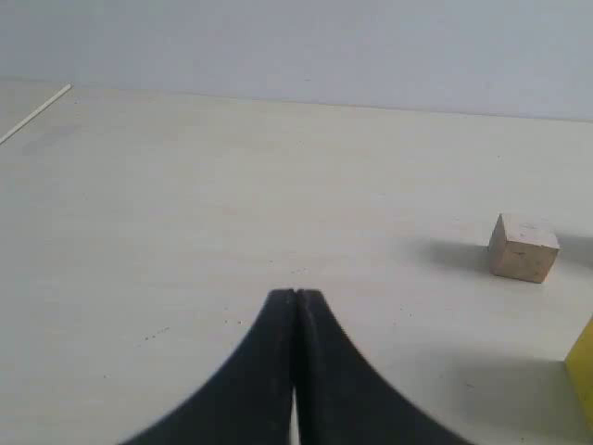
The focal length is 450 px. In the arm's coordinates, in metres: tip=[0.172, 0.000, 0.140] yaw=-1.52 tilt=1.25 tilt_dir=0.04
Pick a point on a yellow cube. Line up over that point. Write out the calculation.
Yellow cube: pixel (579, 361)
Spot straight below the gripper: below the picture
Gap right in the picture ≈ 0.188 m
Gap up in the picture ≈ 0.097 m
Picture right, in the arm's axes = (cos(yaw), sin(yaw)) = (cos(-1.52), sin(-1.52)) = (0.051, -0.999)
Picture up, in the arm's axes = (-sin(yaw), cos(yaw)) = (0.999, 0.051)
Move = gap right × picture right + gap up × picture up = 0.188 × (0.051, -0.999) + 0.097 × (0.999, 0.051) = (0.106, -0.183) m
New position = tip + move = (0.172, 0.000) + (0.106, -0.183) = (0.278, -0.183) m
Distance to move = √(0.106² + (-0.183)²) = 0.211 m
Lined up to begin with (within 0.02 m)? 0.211 ≥ 0.02, so no
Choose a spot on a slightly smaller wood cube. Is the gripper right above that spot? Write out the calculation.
Slightly smaller wood cube: pixel (523, 247)
Spot straight below the gripper: below the picture
Gap right in the picture ≈ 0.185 m
Gap up in the picture ≈ 0.191 m
Picture right, in the arm's axes = (cos(yaw), sin(yaw)) = (cos(-1.52), sin(-1.52)) = (0.051, -0.999)
Picture up, in the arm's axes = (-sin(yaw), cos(yaw)) = (0.999, 0.051)
Move = gap right × picture right + gap up × picture up = 0.185 × (0.051, -0.999) + 0.191 × (0.999, 0.051) = (0.200, -0.175) m
New position = tip + move = (0.172, 0.000) + (0.200, -0.175) = (0.372, -0.175) m
Distance to move = √(0.200² + (-0.175)²) = 0.266 m
Lined up (within 0.02 m)? 0.266 ≥ 0.02, so no
